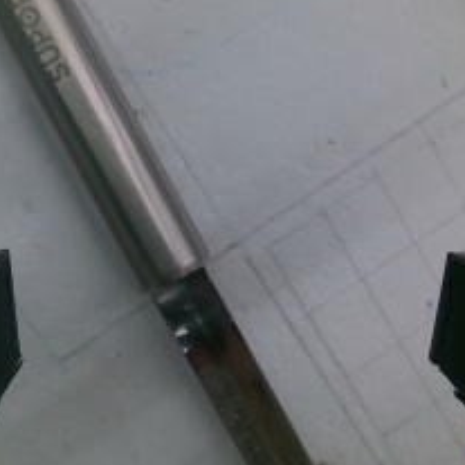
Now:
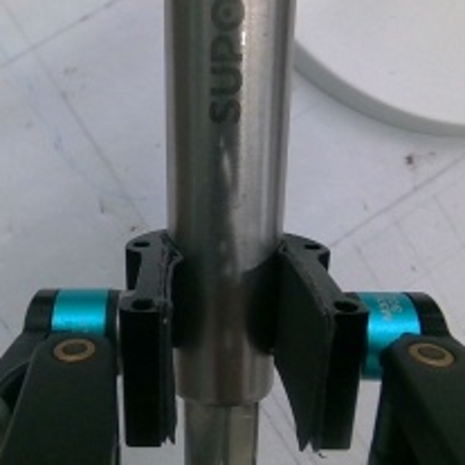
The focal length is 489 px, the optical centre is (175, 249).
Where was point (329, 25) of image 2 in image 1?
out of view
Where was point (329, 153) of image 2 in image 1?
[399, 9]
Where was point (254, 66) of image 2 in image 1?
moved
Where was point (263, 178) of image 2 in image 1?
moved
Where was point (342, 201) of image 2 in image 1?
[414, 75]
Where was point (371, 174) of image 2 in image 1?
[455, 38]
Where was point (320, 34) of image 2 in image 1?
out of view
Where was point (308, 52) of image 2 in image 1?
out of view
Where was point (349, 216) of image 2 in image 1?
[422, 97]
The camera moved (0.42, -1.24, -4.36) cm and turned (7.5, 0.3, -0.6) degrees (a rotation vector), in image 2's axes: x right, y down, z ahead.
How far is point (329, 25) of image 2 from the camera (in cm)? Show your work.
In image 1: out of view, so can't triangulate
Estimated depth ≈ 18.3 cm
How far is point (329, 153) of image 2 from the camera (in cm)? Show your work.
In image 1: (399, 9)
Lens distortion: small
Without the rotation = (399, 9) rotated by (-7.5, -0.3, 0.6) degrees = (386, 87)
Disparity in y = 87 − 153 = -66 px
Pixels from centre = 87 − 249 = -162 px
Depth = (focal length × move down − pixels from centre × move ahead) ÷ disparity = (489 × (-1.24) − (-162) × (-4.36)) ÷ (-66) = (-606.36 − 706.32) ÷ (-66) = -1312.68 ÷ (-66) = 19.9 cm
